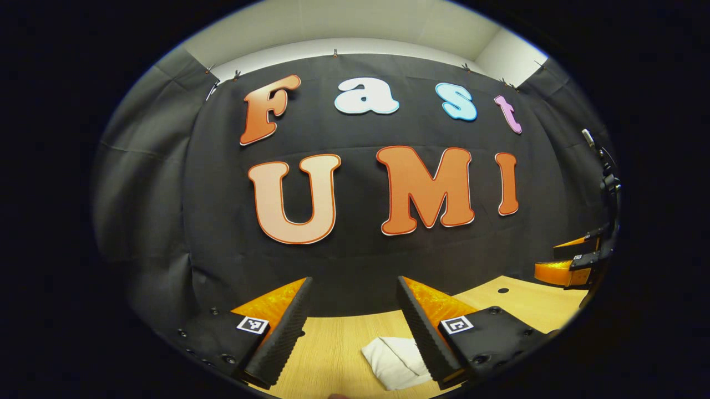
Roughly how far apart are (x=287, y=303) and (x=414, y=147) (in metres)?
0.58

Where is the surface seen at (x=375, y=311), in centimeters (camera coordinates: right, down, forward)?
(8.0, 46.8, 55.4)

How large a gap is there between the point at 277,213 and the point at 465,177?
0.66m

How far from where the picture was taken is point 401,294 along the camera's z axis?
11.7cm

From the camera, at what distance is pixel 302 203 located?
52.3cm

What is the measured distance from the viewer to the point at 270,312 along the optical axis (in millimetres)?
76

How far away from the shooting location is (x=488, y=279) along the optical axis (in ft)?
1.93

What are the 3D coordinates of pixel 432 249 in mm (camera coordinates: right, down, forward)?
(270, 179, 552)

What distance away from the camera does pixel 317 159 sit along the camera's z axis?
51.8 cm

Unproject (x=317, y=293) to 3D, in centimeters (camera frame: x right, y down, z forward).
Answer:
(-12.8, 35.7, 53.6)

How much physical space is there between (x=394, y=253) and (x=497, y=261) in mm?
563

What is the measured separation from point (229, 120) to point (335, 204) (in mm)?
580

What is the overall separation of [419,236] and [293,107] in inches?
26.37

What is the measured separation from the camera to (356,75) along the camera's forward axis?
544 millimetres

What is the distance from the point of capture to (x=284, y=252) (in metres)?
0.52

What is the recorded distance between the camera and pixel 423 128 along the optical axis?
541 millimetres

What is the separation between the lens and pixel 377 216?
53.4 cm

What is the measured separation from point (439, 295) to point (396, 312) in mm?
631
